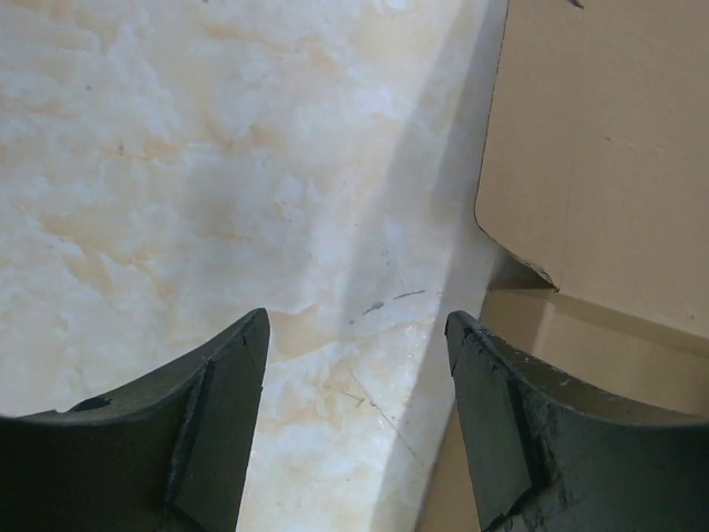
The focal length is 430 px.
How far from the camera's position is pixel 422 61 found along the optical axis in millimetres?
252

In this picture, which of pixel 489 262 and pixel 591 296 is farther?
pixel 489 262

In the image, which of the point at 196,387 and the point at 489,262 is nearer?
the point at 196,387

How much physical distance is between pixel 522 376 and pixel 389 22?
0.23 meters

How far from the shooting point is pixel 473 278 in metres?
0.26

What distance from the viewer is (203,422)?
3.50 inches

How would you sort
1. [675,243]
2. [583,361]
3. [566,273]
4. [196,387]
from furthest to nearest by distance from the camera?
1. [583,361]
2. [675,243]
3. [566,273]
4. [196,387]

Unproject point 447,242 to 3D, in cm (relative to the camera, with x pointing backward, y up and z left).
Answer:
(-25.9, 1.5, -5.2)

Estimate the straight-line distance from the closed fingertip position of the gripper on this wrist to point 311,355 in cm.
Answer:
10.6

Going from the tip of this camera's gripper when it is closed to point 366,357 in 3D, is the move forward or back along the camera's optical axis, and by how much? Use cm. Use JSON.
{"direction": "forward", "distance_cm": 10.3}

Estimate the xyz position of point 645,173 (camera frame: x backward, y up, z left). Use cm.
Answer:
(-23.9, 5.2, -15.9)

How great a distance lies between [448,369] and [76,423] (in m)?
0.23

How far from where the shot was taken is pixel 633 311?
0.21 m

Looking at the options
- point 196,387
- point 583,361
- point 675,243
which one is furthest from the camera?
point 583,361

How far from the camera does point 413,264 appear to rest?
256 mm

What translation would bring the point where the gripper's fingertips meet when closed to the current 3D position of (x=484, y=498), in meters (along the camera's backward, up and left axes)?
(0.040, -0.040, -0.031)

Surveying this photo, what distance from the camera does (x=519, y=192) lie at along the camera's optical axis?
209mm

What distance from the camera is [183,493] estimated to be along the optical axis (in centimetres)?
7.9

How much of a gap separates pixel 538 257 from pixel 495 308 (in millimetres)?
53

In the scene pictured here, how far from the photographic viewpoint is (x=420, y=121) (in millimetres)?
253

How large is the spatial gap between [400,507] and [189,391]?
221mm

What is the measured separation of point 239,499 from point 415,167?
0.19 m

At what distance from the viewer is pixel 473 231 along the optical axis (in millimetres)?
261

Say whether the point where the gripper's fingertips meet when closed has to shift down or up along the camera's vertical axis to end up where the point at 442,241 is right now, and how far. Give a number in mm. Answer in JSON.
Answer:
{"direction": "up", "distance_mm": 34}

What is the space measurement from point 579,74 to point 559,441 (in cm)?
24.7

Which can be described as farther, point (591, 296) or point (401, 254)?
point (401, 254)

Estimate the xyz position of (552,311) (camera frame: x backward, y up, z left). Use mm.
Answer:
(-206, -22, -92)
